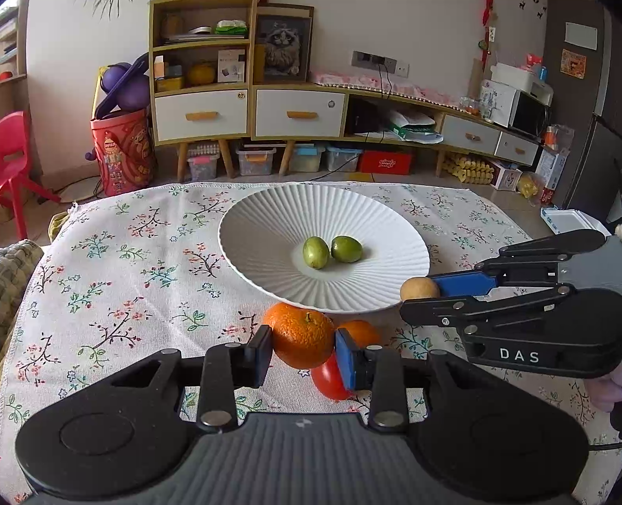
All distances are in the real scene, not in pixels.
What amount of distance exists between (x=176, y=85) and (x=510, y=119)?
1.714 meters

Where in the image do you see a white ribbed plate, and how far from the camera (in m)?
[272,216], 0.324 m

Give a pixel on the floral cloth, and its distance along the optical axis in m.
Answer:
[135,272], 0.260 m

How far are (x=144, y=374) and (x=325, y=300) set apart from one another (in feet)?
0.537

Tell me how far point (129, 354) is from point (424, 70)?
1.739m

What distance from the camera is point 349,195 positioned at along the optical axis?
36.1cm

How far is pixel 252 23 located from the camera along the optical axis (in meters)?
0.807

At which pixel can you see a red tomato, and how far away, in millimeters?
[330, 380], 180 millimeters

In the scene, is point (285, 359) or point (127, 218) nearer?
point (285, 359)

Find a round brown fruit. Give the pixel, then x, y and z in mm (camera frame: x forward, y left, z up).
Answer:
(419, 289), at (179, -70, -23)

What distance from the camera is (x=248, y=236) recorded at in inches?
11.18

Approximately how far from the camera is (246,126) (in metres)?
1.055

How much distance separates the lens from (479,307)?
131 mm

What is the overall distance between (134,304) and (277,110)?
1006 mm

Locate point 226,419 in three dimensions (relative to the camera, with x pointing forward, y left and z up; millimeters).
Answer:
(59, 20, -39)

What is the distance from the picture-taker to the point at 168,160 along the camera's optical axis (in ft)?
3.797

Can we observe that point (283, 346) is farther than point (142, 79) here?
No

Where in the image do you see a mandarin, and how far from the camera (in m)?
[300,334], 0.141 m

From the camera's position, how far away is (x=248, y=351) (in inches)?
4.08

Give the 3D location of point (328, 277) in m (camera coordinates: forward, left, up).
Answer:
(0.286, -0.017, -0.025)

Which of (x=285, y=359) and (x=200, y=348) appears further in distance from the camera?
(x=200, y=348)

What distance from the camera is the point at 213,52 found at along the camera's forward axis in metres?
0.952
